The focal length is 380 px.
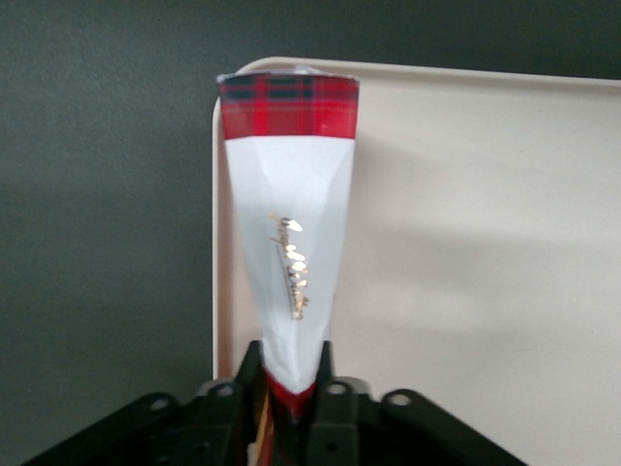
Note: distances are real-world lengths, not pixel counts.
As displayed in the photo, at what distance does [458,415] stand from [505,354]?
0.156 ft

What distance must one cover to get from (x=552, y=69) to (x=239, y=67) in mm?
171

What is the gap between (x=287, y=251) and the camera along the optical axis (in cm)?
10.5

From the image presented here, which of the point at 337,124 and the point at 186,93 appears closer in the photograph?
the point at 337,124

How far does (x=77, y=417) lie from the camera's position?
227 mm

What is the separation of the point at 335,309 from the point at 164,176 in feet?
0.400

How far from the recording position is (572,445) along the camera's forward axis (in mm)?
241

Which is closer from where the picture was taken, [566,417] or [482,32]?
[482,32]

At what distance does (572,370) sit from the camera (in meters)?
0.232

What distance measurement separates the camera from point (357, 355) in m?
0.223

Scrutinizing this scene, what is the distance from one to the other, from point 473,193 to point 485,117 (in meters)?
0.041

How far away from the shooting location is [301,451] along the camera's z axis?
0.393 feet

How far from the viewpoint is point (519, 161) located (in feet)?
0.686

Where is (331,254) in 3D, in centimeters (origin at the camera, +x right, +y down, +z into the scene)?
(0.5, 0.5, 10.9)

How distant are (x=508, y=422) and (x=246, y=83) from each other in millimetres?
252

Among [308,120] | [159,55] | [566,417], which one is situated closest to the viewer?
[308,120]

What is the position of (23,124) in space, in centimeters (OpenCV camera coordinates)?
(-15.3, -6.0, 19.8)

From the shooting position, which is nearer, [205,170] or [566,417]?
[205,170]

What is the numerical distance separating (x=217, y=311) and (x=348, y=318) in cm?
7.5

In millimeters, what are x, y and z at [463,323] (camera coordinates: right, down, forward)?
(89, 51, 223)

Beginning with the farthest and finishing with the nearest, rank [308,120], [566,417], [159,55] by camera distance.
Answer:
[566,417] > [159,55] > [308,120]

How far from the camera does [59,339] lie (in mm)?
219

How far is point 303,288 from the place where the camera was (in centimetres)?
10.7
